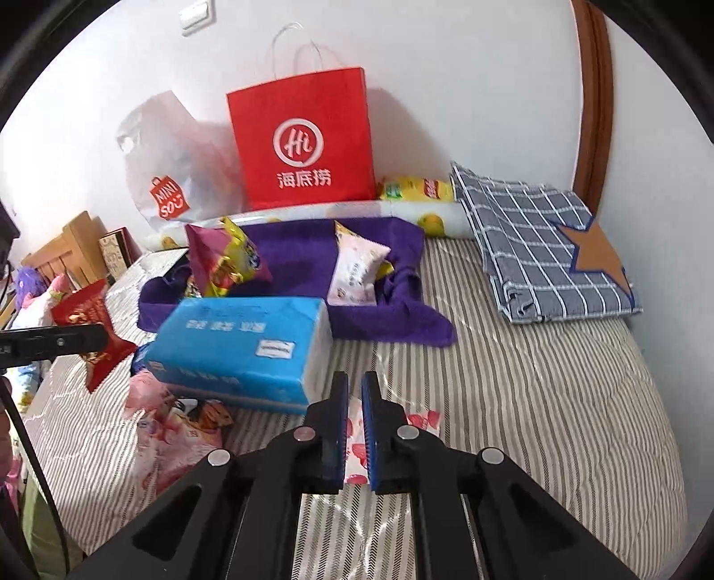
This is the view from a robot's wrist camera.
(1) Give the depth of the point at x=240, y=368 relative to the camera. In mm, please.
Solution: 175 millimetres
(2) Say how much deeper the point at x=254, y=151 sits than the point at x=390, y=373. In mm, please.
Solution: 157 millimetres
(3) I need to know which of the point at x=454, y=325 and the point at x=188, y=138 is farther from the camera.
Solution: The point at x=188, y=138
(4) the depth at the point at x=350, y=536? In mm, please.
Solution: 134 millimetres
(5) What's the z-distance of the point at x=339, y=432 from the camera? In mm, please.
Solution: 82 millimetres
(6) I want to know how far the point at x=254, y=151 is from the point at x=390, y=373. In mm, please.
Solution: 412 millimetres
